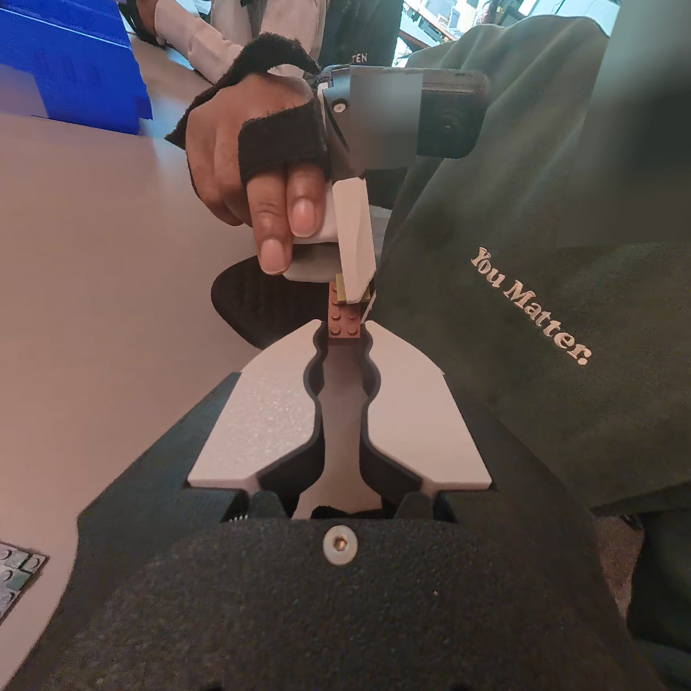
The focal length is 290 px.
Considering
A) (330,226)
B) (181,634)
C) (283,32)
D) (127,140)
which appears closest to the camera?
(181,634)

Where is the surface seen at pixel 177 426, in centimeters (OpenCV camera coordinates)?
(-4.3, 2.1, 7.5)

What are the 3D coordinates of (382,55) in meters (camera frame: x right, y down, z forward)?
(0.098, -0.773, 0.774)

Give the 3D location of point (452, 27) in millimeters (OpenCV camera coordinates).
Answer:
(1281, -3804, 3468)

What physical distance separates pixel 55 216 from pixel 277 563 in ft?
1.398

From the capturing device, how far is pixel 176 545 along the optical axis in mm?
52

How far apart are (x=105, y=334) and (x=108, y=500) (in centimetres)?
26.7

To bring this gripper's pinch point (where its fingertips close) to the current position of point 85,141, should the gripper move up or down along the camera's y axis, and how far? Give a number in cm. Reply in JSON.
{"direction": "up", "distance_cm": 25.7}

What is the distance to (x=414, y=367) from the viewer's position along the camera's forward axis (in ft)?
0.320

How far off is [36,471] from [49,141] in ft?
1.308

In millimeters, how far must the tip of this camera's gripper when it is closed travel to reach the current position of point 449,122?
155

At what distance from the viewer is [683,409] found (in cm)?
17.2

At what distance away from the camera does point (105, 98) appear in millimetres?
378

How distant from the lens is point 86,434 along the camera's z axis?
0.219 m

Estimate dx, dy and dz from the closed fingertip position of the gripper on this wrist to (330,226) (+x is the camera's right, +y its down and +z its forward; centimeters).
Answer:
(-0.6, -4.8, -0.4)

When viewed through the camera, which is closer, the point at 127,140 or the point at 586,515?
the point at 586,515

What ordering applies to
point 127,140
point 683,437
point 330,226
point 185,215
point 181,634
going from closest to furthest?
point 181,634, point 330,226, point 683,437, point 185,215, point 127,140

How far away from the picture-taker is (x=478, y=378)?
0.248 m

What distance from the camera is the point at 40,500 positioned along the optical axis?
191 millimetres

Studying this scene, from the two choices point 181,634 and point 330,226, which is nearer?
point 181,634

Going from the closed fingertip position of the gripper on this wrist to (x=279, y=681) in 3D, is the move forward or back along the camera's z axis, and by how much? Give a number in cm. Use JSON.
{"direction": "back", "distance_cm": 10.7}

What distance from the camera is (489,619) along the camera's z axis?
0.136 ft

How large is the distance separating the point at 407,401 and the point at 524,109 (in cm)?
30.9

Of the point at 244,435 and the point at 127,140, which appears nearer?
the point at 244,435

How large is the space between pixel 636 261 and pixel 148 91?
0.736m

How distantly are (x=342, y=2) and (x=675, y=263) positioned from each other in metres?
0.941

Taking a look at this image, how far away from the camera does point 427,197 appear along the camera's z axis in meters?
0.289
